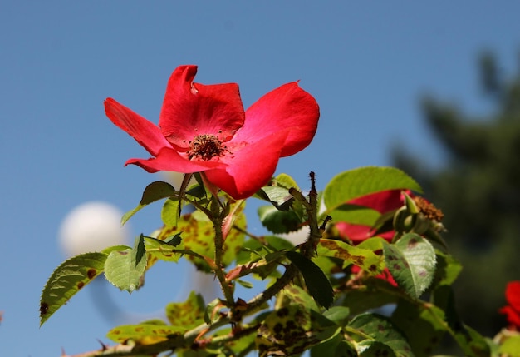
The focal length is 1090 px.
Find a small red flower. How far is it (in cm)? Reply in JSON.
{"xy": [221, 131], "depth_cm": 38.1}
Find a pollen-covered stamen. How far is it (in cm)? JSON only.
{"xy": [206, 147], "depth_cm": 37.3}
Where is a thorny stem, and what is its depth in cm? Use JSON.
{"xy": [220, 250], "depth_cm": 36.9}
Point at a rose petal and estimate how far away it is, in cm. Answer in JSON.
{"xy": [174, 163], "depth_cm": 33.8}
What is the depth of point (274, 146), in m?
0.34
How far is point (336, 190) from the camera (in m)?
0.50
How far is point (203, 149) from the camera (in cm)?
37.3
